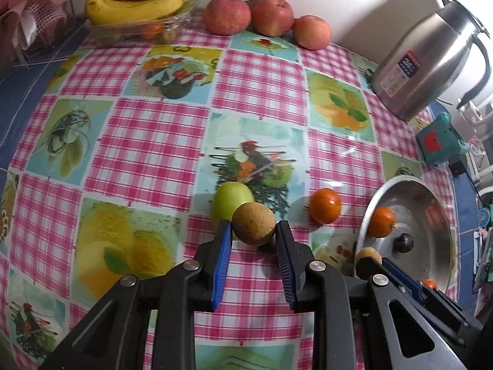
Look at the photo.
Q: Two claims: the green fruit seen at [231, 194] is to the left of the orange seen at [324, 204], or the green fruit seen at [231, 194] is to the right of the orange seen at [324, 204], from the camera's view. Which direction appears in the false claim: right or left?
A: right
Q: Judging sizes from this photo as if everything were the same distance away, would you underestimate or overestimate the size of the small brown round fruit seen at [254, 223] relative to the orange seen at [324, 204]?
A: overestimate
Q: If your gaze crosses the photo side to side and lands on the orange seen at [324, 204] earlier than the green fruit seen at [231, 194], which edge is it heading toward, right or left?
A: left
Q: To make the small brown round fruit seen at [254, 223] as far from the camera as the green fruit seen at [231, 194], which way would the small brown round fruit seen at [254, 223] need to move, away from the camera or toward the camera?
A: away from the camera
